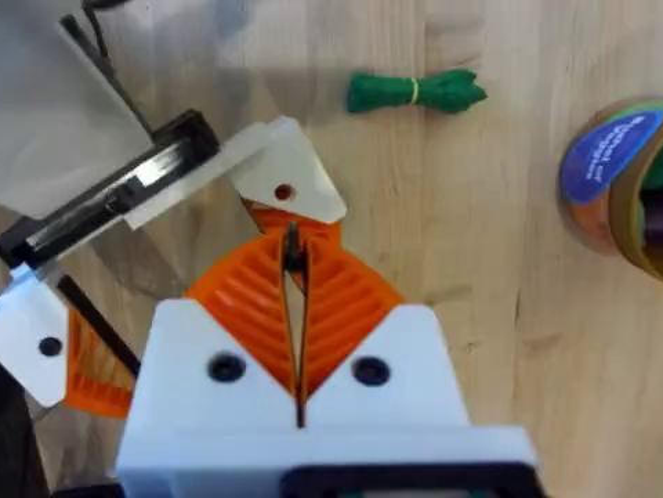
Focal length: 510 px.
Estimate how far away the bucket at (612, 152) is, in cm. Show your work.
Real size ≈ 12.6 cm
Edges: (640, 103), (640, 267)
Size in the image = 267 − 103 = 164 px
Depth = focal length × real size ÷ size in the image = 510 × 12.6 ÷ 164 = 39.2 cm
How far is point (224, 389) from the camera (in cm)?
13.8
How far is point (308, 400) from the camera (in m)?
0.138
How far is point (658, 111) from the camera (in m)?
0.355
